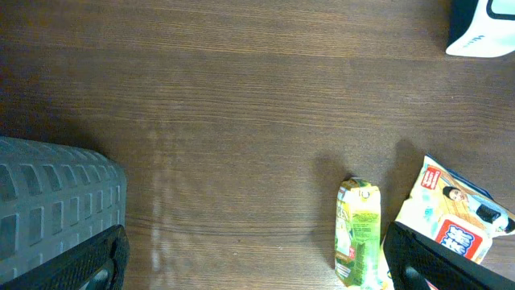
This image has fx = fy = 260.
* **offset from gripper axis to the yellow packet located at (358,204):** Right: 12.7 cm / down: 14.1 cm
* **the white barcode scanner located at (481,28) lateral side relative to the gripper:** Right
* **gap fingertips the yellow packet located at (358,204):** 27.3 cm
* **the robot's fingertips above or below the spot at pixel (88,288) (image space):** Above
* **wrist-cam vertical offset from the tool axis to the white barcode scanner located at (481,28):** Up: 6.1 cm
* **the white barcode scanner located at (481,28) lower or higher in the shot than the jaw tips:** Higher
